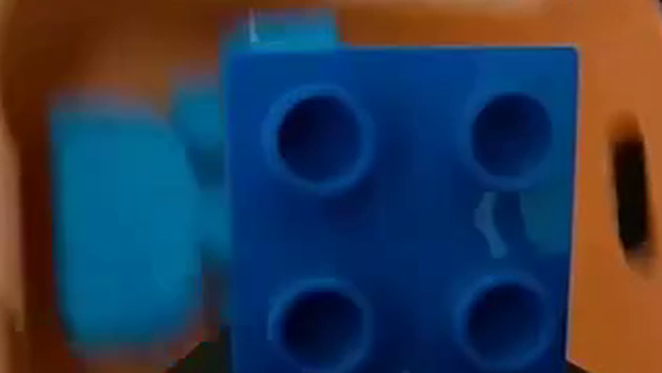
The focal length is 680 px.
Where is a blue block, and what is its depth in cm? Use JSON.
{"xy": [394, 144], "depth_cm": 5.8}
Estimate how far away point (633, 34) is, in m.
0.220
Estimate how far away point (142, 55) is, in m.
0.221
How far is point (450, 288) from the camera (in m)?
0.060
